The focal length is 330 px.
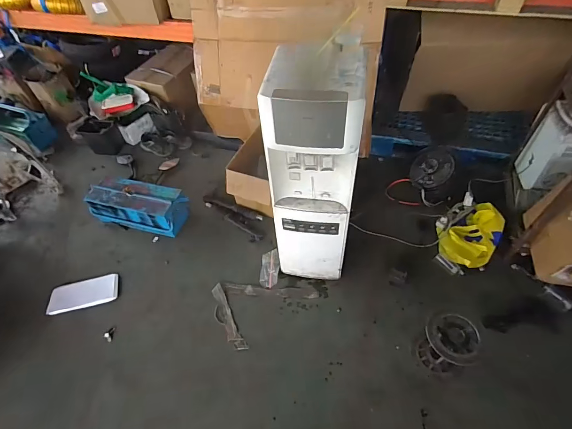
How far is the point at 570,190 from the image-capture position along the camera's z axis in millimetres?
1342

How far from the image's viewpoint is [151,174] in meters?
2.504

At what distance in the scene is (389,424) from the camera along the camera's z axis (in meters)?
1.327

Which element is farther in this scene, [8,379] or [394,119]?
[394,119]

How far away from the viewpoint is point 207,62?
2075mm

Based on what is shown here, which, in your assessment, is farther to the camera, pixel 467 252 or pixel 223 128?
pixel 223 128

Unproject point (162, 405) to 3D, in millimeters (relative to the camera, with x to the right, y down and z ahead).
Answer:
(-510, 789, 1354)

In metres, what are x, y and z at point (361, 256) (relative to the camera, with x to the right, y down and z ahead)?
(0.387, 0.212, 1.670)

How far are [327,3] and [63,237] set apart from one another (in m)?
2.013

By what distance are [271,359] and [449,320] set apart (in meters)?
0.754

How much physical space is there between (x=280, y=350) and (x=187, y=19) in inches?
76.82

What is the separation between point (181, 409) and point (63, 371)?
594 millimetres

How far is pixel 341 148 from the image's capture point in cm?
99.8

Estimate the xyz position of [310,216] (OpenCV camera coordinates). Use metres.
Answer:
(0.102, 0.007, 1.355)

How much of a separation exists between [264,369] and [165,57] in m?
2.254

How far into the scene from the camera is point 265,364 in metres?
1.437

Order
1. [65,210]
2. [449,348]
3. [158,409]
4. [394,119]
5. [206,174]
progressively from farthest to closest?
[206,174] → [394,119] → [65,210] → [158,409] → [449,348]

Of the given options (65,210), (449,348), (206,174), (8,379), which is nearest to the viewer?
(449,348)

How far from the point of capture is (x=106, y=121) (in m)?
2.386

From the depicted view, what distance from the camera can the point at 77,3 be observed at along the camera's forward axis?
222.0 centimetres

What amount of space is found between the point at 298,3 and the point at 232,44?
0.475 m

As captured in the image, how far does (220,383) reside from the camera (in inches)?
55.42

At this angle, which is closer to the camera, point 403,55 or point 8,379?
point 8,379
